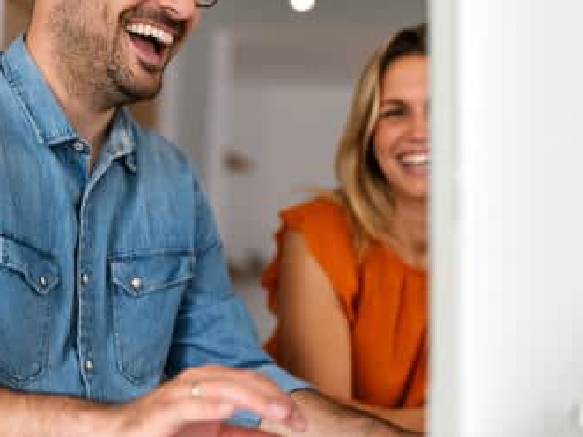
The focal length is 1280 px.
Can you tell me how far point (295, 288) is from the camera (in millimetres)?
2511

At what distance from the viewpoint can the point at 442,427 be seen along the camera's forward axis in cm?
71

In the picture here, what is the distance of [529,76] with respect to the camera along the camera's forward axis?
72 cm

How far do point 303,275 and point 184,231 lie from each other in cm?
72

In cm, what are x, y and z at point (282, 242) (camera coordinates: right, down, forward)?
(-2, 5, 256)

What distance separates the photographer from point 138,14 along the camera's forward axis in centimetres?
178

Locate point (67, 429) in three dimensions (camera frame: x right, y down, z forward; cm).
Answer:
(-20, 19, 114)

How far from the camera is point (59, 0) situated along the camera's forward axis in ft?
5.83

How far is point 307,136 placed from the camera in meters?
10.8

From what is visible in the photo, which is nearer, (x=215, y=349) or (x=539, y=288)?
(x=539, y=288)

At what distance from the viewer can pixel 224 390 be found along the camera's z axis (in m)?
1.05

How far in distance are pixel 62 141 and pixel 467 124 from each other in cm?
101

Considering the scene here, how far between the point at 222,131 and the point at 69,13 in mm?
5546

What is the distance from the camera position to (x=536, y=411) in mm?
724

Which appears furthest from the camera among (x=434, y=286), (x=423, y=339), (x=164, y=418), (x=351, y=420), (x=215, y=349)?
(x=423, y=339)

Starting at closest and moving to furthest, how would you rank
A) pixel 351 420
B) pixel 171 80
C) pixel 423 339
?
pixel 351 420, pixel 423 339, pixel 171 80

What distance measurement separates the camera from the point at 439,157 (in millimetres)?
710

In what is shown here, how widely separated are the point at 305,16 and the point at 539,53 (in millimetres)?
6243

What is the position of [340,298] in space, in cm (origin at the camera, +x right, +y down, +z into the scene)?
(10, 16, 252)

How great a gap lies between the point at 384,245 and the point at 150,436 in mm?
1532

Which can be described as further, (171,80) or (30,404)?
(171,80)

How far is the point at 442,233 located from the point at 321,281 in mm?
1802

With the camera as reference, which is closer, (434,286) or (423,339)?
(434,286)
